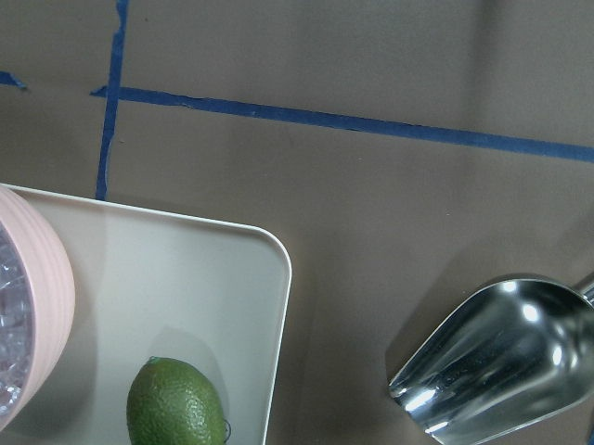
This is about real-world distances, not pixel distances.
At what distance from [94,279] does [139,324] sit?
53 millimetres

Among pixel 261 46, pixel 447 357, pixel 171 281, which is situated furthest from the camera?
pixel 171 281

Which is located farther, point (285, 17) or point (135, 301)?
point (135, 301)

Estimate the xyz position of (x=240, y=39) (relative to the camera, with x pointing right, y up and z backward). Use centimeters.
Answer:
(-4.3, 13.8, -32.5)

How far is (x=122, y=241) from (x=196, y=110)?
12.1cm

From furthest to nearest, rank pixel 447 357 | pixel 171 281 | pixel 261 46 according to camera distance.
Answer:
pixel 171 281
pixel 261 46
pixel 447 357

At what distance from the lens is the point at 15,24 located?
1.136ft

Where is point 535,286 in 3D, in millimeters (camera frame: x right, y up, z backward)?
(152, -42, -274)

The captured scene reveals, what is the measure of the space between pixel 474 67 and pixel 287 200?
0.545 feet

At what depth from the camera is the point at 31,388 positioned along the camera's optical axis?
27.6 centimetres

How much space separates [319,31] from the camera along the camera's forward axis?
0.318 metres

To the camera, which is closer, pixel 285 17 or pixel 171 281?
pixel 285 17

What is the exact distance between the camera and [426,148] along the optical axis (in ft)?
1.033

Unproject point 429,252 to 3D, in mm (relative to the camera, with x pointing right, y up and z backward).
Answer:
(98, -24, -321)

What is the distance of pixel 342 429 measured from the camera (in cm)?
33.9

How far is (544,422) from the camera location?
320mm

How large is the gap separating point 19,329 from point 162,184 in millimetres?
146

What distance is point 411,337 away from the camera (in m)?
0.327

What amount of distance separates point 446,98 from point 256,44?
0.147 metres

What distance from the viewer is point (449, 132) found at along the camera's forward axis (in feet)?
1.024

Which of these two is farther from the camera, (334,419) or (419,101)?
(334,419)

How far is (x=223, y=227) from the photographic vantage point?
334 millimetres

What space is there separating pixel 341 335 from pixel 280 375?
0.193 feet
